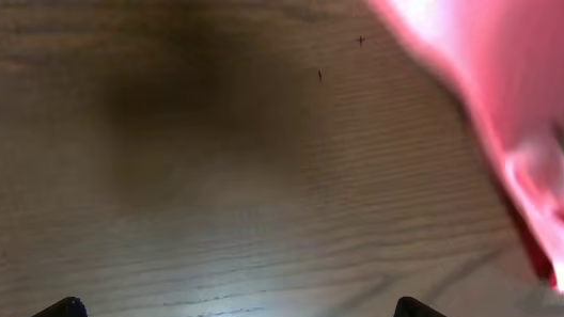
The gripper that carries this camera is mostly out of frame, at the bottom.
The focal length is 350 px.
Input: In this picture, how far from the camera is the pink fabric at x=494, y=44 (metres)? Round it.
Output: Close to 0.25 m.
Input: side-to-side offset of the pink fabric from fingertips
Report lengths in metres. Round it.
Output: 0.19 m right, approximately.
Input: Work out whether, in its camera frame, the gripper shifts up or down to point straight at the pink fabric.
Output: Up.
